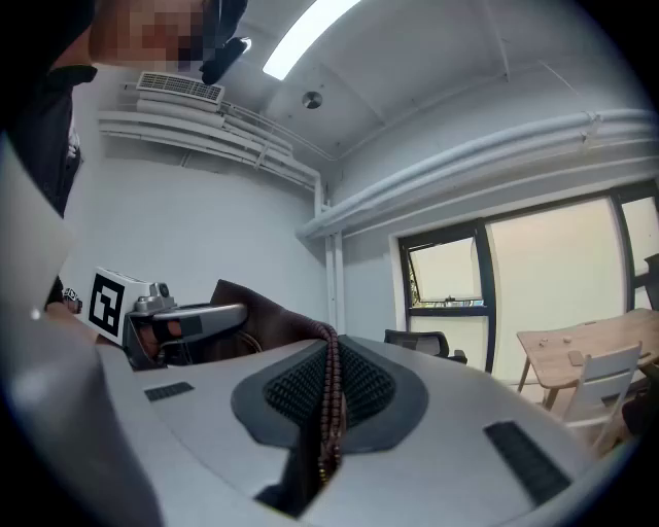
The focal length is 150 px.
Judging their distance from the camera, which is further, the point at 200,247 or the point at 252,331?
the point at 200,247

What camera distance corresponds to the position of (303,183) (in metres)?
2.064

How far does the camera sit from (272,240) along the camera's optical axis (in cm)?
192.9

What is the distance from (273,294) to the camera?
1.836 metres

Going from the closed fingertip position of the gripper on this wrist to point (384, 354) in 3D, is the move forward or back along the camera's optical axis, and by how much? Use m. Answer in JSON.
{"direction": "back", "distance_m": 0.028}

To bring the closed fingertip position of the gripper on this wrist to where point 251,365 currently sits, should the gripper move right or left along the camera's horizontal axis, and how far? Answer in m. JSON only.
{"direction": "left", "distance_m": 0.031}

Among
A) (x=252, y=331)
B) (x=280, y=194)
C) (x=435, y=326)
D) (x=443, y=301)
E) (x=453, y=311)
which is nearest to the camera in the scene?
(x=252, y=331)

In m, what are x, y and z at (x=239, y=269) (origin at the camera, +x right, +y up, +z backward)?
(-1.054, -0.084, -1.620)

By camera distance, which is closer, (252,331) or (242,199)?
(252,331)

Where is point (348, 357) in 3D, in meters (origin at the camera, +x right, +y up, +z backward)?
(0.011, -0.062, -0.092)

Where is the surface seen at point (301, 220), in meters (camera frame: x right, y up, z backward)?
(-0.466, 0.619, -2.281)

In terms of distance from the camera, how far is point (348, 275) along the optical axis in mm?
2121

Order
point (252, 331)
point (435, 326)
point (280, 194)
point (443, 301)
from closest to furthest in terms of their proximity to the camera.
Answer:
point (252, 331) → point (435, 326) → point (443, 301) → point (280, 194)

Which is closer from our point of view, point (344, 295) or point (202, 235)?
point (202, 235)

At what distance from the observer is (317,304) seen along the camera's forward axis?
2.222 metres

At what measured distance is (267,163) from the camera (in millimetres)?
1648

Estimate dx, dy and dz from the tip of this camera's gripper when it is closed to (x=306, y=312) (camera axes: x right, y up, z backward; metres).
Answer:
(-0.349, -0.648, -1.973)

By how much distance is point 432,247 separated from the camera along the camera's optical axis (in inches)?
62.50

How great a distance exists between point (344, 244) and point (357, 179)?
912 mm

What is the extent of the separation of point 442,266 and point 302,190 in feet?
7.514

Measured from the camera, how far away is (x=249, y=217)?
5.783ft

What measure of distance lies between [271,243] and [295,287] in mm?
660

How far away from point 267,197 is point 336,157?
1225mm

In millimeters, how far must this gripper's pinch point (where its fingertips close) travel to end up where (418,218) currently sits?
1687

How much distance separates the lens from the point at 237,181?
5.550 feet

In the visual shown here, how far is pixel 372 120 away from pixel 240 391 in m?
2.593

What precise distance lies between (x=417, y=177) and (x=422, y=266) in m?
1.234
